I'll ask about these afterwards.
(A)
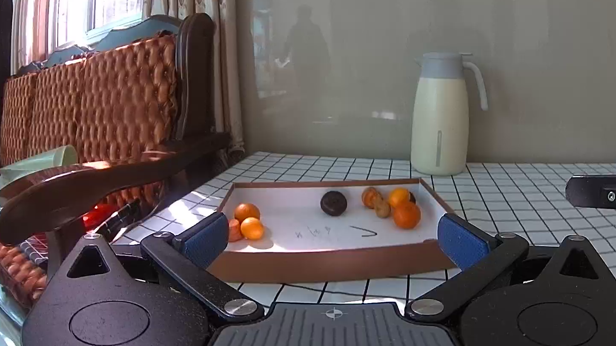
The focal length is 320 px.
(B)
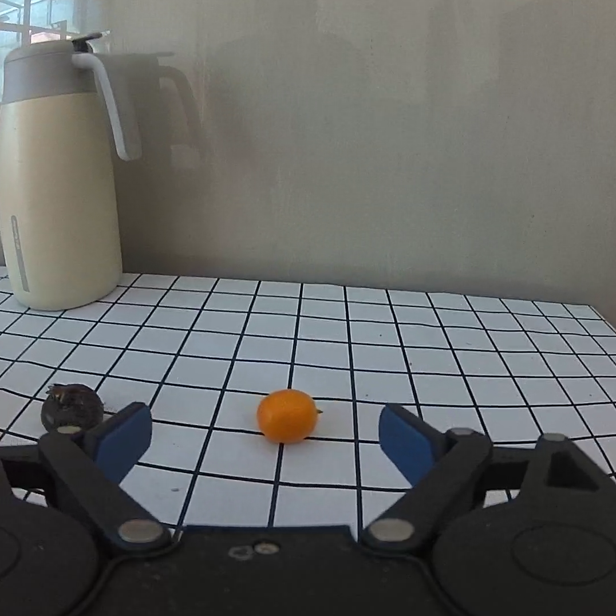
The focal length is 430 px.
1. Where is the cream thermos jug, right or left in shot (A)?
Right
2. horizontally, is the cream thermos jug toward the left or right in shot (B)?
Left
